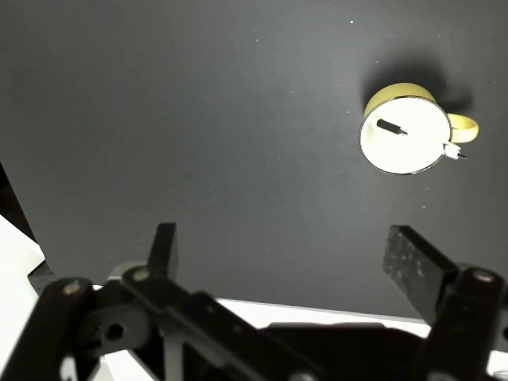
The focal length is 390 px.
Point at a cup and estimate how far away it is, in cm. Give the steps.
Position in the image: (412, 134)
Endpoints: (388, 172), (435, 100)
Apparent span = sqrt((435 - 388)^2 + (172 - 100)^2) = 86 px
Actual span ≈ 9.5 cm
Depth = focal length * actual span / apparent span = 390 * 9.5 / 86 = 43.1 cm
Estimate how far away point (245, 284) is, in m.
0.77
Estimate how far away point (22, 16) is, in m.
0.64
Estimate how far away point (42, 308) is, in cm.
9.9
